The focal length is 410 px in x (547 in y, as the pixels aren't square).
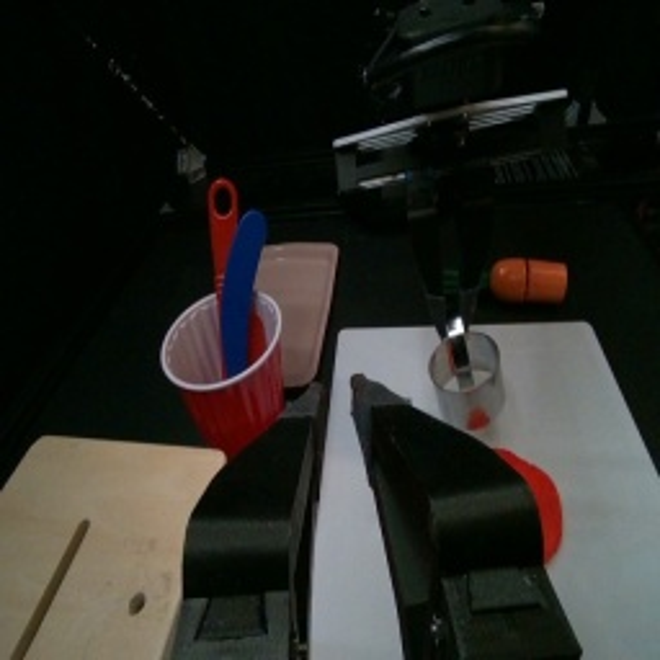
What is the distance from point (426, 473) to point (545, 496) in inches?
10.61

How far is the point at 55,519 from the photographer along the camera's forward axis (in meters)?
0.263

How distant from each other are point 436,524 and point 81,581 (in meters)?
0.251

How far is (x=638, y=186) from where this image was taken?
20.94 inches

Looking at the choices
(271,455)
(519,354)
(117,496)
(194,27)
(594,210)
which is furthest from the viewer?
(194,27)

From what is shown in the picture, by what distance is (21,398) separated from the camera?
18.64 inches

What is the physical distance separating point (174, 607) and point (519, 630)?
0.699 feet

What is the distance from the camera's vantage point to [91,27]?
0.580 metres

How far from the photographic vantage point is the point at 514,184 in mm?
578

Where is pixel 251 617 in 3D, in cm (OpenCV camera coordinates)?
(-1.3, 3.6, 6.8)

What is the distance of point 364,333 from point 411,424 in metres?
0.353

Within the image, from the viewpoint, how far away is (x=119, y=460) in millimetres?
290

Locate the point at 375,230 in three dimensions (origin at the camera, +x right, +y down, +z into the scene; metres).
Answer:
(0.065, -0.109, 0.586)

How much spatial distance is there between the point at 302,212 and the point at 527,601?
61.6 cm

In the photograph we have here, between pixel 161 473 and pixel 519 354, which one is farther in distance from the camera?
pixel 519 354

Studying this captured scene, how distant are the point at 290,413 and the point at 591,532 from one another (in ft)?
0.926

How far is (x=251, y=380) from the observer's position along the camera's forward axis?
31.7 centimetres

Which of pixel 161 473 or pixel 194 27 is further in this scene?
pixel 194 27

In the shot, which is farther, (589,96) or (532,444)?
(589,96)

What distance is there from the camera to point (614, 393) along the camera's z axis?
35.8 cm

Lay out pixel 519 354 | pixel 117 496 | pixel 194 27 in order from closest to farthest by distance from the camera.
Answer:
1. pixel 117 496
2. pixel 519 354
3. pixel 194 27

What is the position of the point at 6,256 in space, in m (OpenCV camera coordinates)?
(-0.375, -0.065, 0.462)

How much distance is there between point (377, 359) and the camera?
43.0 cm
